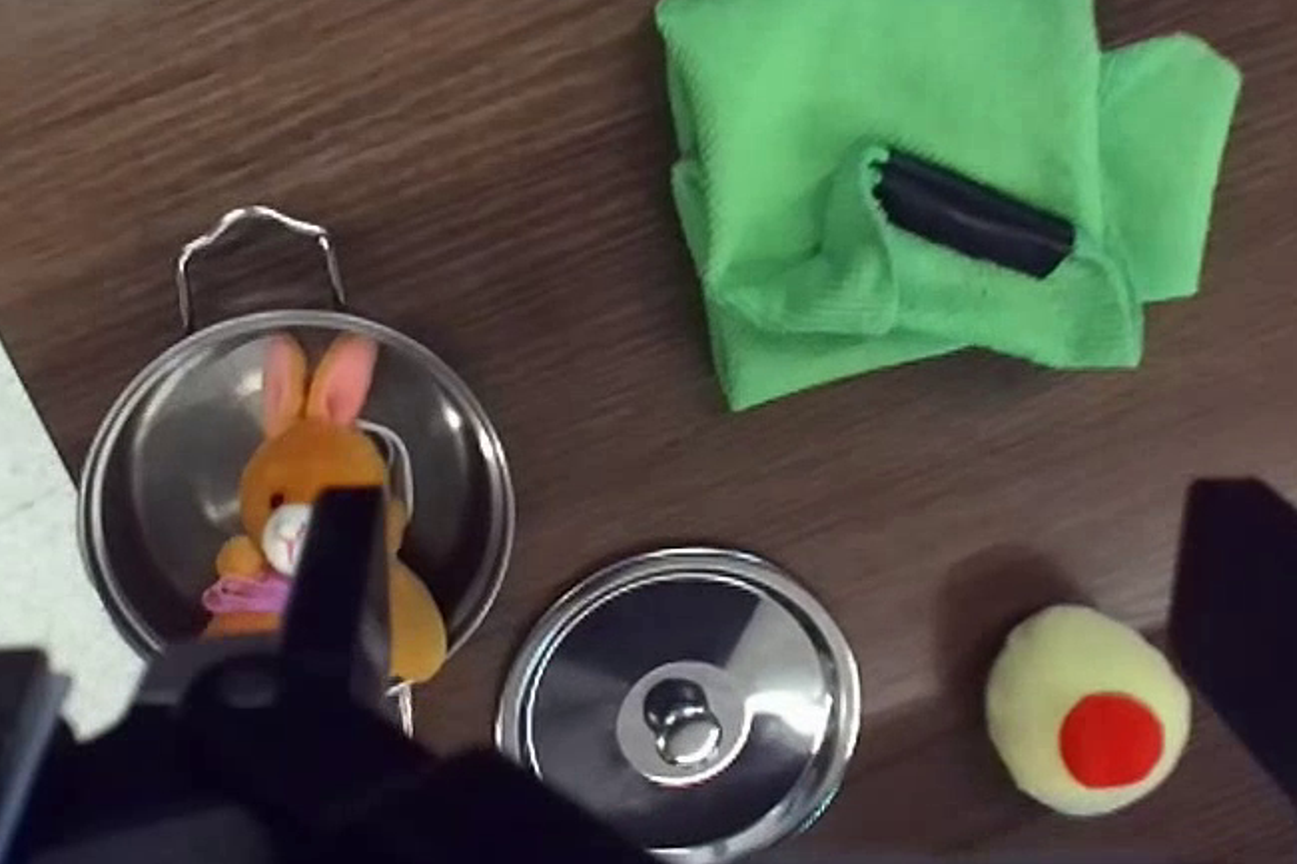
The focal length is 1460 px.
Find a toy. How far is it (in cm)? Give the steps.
Location: (1088, 699)
Opposite edges: (1041, 801), (1128, 628)
Size in the image = sqrt((1128 - 1041)**2 + (801 - 628)**2) = 194 px
Actual size ~ 4.8 cm
Depth = focal length * actual size / size in the image = 1460 * 4.8 / 194 = 36.1 cm
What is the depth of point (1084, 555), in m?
0.38
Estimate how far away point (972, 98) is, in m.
0.31
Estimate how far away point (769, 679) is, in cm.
38.0
